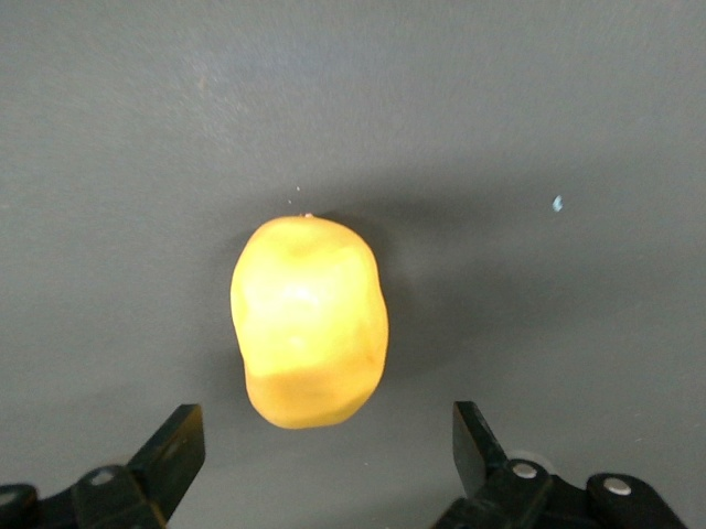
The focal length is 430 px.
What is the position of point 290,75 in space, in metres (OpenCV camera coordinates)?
(-0.028, -0.082, 0.181)

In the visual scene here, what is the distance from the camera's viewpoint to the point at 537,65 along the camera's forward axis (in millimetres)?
187

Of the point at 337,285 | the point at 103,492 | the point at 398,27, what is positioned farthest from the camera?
the point at 398,27

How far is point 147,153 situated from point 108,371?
10.9 centimetres

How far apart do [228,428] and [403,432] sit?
0.093 meters

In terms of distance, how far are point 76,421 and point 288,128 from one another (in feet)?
0.594

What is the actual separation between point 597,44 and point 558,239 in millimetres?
88

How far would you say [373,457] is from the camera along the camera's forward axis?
0.234m

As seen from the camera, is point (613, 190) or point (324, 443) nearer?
point (613, 190)

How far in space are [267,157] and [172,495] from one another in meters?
0.134

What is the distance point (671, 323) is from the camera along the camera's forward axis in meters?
0.226

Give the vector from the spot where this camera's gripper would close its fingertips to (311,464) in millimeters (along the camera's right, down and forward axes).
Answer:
(-14, 44, 68)

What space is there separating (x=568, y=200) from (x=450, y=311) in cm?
7.8

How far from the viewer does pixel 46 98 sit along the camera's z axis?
0.176m

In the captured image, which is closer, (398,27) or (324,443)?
(398,27)

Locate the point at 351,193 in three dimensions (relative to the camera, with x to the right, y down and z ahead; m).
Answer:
(-0.002, -0.035, 0.196)

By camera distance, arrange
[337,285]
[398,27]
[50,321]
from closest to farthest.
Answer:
1. [337,285]
2. [398,27]
3. [50,321]

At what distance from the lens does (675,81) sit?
0.194 m

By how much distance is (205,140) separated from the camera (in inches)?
7.28

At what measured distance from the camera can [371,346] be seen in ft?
0.530

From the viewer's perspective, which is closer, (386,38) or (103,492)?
(103,492)

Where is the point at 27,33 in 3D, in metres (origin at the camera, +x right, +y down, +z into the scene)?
(-0.131, -0.094, 0.170)

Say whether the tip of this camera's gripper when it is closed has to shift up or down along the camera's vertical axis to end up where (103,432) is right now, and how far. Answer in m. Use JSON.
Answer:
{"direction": "down", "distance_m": 0.022}

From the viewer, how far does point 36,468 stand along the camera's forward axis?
0.220 meters

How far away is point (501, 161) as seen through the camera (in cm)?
19.7

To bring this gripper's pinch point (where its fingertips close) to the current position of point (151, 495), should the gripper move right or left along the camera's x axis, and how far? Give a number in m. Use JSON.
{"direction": "left", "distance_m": 0.044}

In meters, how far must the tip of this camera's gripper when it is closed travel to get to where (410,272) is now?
0.083
